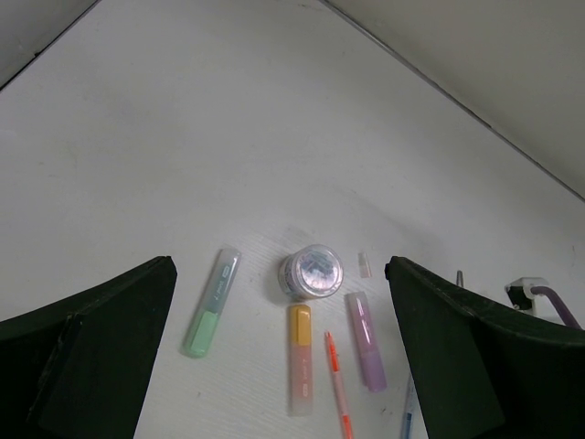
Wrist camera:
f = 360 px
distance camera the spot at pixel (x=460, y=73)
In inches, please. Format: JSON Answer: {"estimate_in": 23.9}
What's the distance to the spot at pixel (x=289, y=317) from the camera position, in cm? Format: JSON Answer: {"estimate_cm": 41.5}
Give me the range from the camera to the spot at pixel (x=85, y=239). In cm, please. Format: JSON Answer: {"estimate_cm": 35.9}
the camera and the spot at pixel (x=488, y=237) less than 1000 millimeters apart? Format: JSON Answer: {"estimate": true}
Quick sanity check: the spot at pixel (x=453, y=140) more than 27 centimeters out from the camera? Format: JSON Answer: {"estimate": true}
